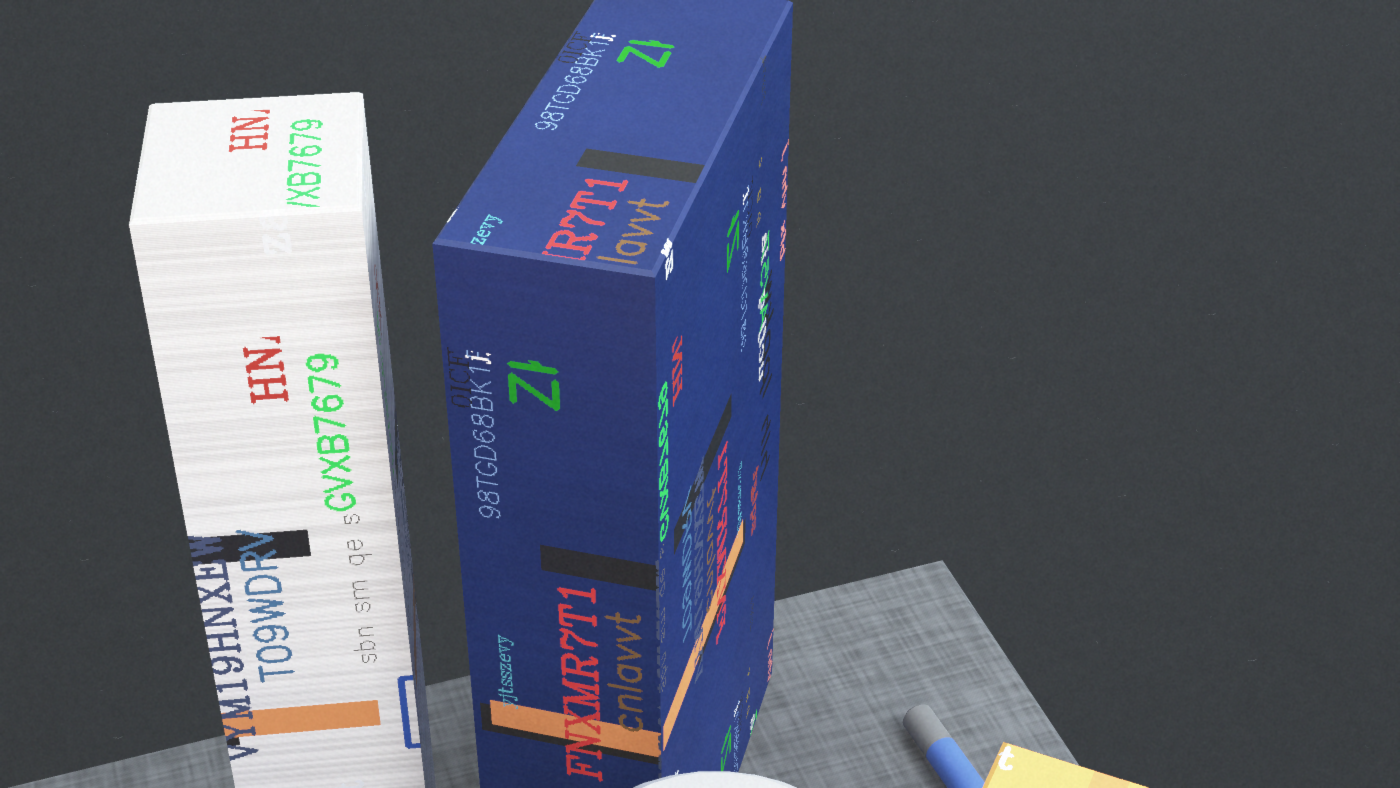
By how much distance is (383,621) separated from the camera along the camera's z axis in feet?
1.39

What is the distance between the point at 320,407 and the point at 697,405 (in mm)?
70

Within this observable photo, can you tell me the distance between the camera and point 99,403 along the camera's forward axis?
7.008 ft

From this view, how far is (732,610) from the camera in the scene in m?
0.47

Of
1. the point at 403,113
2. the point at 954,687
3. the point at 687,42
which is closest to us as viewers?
the point at 687,42

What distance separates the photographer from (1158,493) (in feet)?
6.66

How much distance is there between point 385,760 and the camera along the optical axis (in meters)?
0.45

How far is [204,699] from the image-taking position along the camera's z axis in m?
1.81

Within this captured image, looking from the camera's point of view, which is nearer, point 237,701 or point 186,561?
point 237,701

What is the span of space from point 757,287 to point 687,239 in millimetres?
72

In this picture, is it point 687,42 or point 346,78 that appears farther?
point 346,78

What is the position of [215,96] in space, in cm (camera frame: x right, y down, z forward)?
(-59.2, -36.4, 262.6)

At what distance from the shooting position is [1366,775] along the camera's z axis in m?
1.75

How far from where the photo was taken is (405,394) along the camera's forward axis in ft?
7.05

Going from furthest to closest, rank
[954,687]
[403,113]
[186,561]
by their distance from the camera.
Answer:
[403,113] > [186,561] > [954,687]

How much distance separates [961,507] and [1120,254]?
48.0 centimetres

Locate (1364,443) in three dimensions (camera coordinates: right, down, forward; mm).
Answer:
(646, 48, 2089)

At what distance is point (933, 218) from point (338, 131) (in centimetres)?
205.5

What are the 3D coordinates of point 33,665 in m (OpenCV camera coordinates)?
(-0.572, 0.233, 1.843)

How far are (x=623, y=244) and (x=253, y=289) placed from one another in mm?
67

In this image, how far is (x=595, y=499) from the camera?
0.39 meters

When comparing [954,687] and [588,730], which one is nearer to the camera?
[588,730]

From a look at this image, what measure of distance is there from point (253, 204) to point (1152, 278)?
2.03 m
